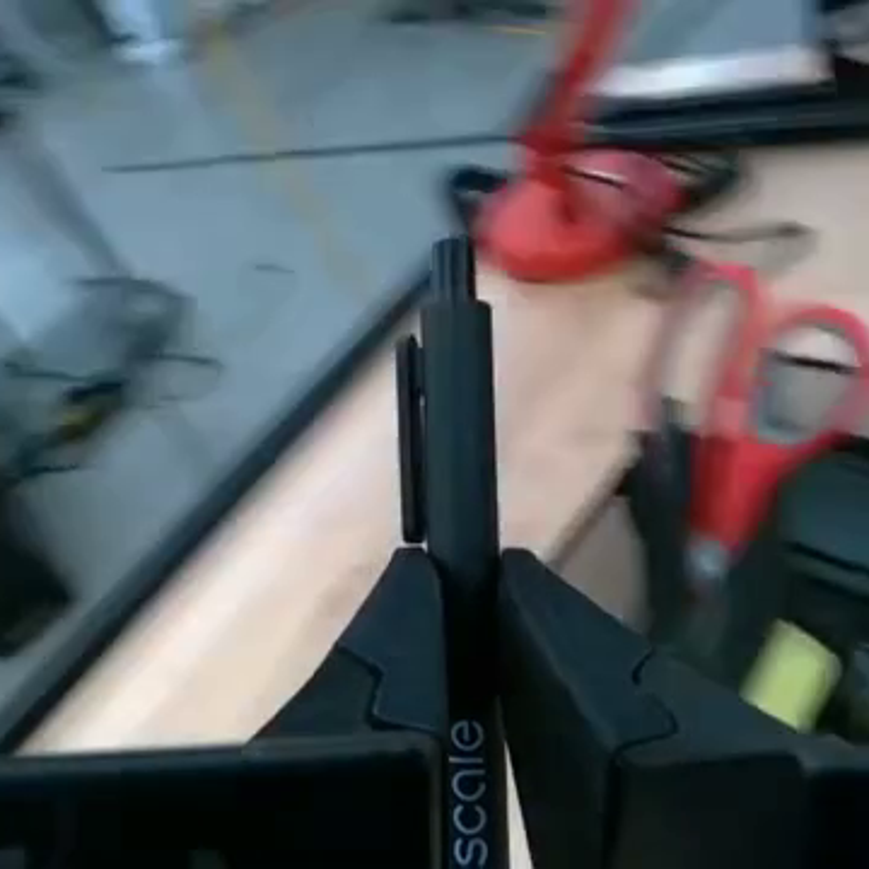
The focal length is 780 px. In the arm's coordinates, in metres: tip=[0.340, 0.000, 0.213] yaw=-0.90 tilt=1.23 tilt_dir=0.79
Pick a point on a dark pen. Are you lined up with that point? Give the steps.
Dark pen: at (452, 387)
Spot straight below the gripper: (469, 578)
Gap right in the picture ≈ 0.005 m (measured in the arm's xy plane; from this camera angle, the point appears left of the landing spot)
Gap up in the picture ≈ 0.013 m
Picture right, in the arm's axes = (cos(yaw), sin(yaw)) = (cos(-0.90), sin(-0.90)) = (0.622, -0.783)
Picture up, in the arm's axes = (-sin(yaw), cos(yaw)) = (0.783, 0.622)
Move = gap right × picture right + gap up × picture up = 0.005 × (0.622, -0.783) + 0.013 × (0.783, 0.622) = (0.013, 0.004) m
Goal = tip + move = (0.340, 0.000) + (0.013, 0.004) = (0.353, 0.004) m
Distance to move = √(0.013² + 0.004²) = 0.014 m
Lined up (within 0.02 m)? 0.014 < 0.02, so yes
